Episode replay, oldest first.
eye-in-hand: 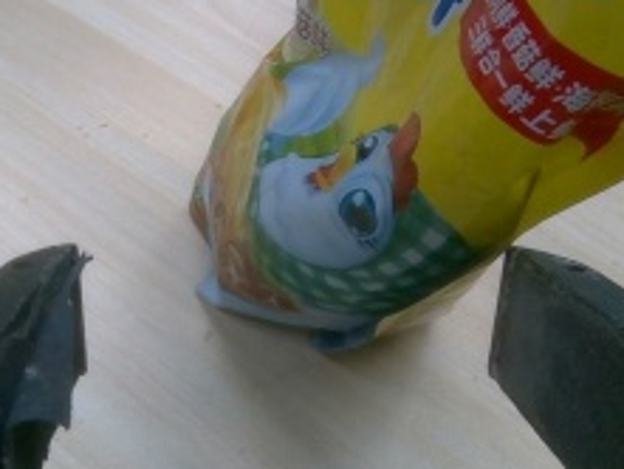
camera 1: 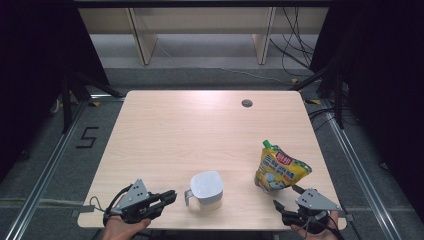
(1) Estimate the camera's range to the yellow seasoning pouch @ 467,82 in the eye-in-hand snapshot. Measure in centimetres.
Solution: About 9.0 cm.
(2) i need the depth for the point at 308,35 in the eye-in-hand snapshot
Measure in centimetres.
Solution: About 14.0 cm.
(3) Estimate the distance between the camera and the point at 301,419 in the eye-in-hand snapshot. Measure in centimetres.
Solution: About 16.9 cm.
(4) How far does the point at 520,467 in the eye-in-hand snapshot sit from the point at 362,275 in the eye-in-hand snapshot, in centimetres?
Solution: About 9.2 cm.
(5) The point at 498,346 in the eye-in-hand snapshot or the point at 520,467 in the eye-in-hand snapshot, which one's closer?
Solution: The point at 498,346 in the eye-in-hand snapshot.
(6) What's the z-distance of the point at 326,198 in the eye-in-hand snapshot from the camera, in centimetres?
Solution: About 12.0 cm.
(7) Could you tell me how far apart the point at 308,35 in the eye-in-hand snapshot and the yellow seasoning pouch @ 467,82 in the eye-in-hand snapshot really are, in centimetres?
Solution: About 6.0 cm.
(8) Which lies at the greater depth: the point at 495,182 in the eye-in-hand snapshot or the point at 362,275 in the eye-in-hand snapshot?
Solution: The point at 362,275 in the eye-in-hand snapshot.
